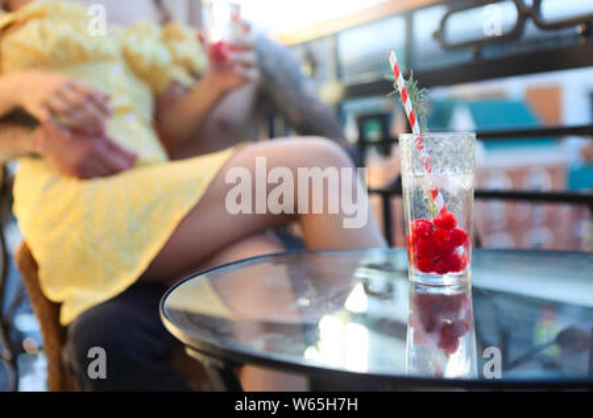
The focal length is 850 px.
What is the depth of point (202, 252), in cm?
107.2
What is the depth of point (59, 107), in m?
1.116
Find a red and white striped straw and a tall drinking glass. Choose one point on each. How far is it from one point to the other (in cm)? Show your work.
Red and white striped straw: at (414, 124), depth ≈ 82.5 cm
Tall drinking glass: at (439, 205), depth ≈ 81.4 cm
Gap in the image plane ≈ 8.2 cm
Depth gap = 82.5 - 81.4 = 1.1 cm
Straight-line distance = √(gap in the image plane² + depth gap²) = √(8.2² + 1.1²) = 8.3 cm
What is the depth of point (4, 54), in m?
1.216
